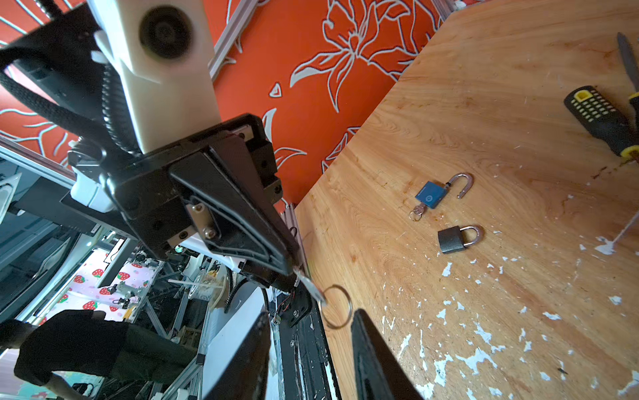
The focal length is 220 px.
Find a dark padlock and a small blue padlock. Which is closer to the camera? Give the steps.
Dark padlock: pixel (451, 239), depth ≈ 30.7 cm
Small blue padlock: pixel (431, 193), depth ≈ 36.8 cm
Depths: 30.7 < 36.8
Closer: dark padlock
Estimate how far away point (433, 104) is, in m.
0.492
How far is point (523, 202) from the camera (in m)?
0.275
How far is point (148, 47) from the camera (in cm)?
9.2
